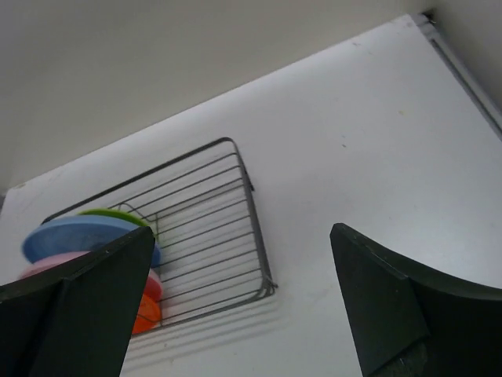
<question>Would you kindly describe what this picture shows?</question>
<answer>A dark wire rack holding colourful dishes, including blue, green, pink and orange ones, sits on a white surface beside a pale wall, with two black gripper fingers in the foreground.</answer>
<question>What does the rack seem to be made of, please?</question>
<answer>Dark metal wire</answer>
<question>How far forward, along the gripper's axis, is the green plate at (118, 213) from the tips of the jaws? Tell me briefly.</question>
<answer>Looks like 20.3cm.</answer>
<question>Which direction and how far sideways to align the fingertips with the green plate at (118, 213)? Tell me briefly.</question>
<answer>Roughly 20.3cm to the left.</answer>
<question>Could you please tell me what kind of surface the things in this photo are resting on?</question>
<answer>They are resting on a plain white, flat surface that looks like a tabletop.</answer>
